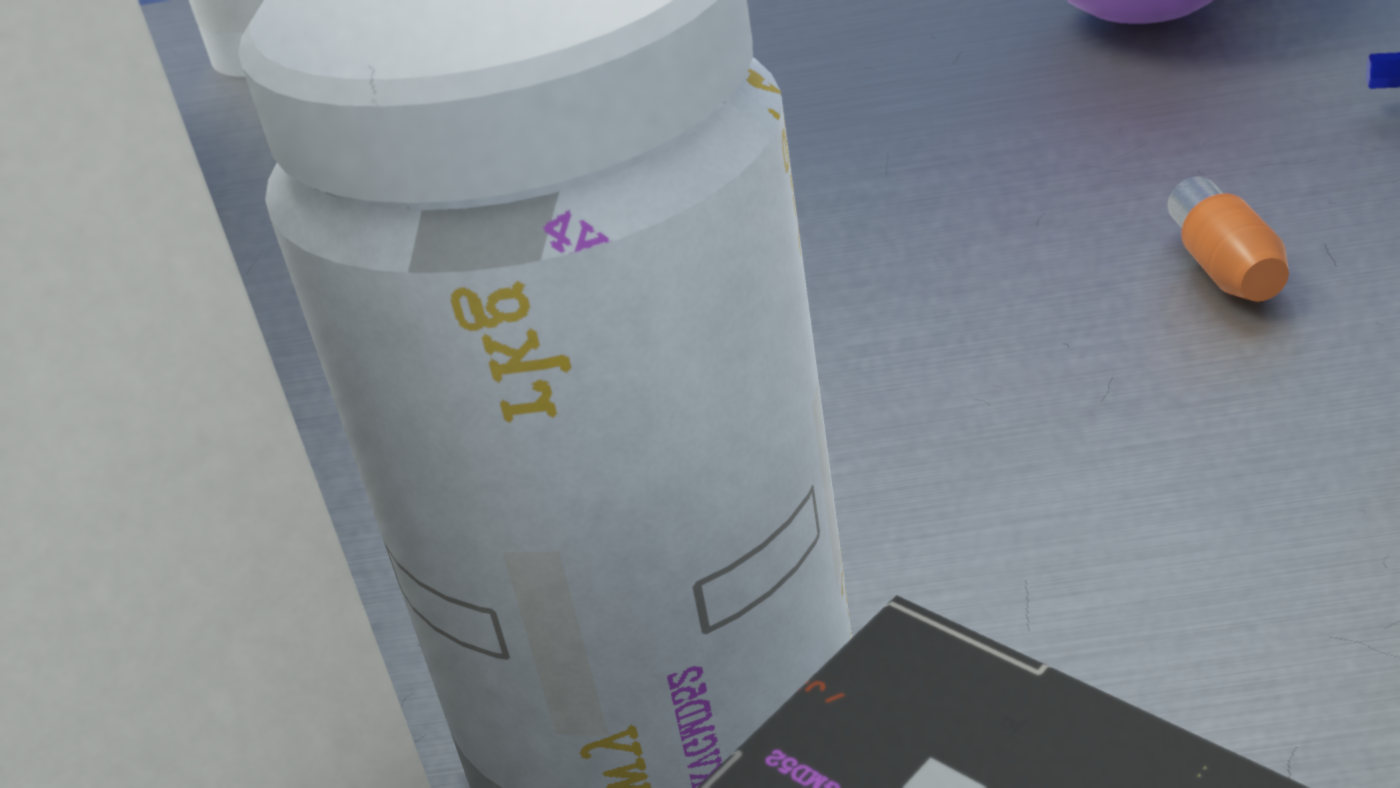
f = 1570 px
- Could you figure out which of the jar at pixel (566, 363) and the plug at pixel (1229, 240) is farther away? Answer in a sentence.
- From the camera's viewpoint, the farther of the jar at pixel (566, 363) and the plug at pixel (1229, 240) is the plug.
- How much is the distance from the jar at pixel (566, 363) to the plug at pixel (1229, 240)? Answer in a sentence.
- The actual distance between the jar at pixel (566, 363) and the plug at pixel (1229, 240) is close to 18.9 cm.
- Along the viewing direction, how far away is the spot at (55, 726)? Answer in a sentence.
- The camera is separated from the spot at (55, 726) by 14.1 cm.
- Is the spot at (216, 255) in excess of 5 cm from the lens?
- Yes
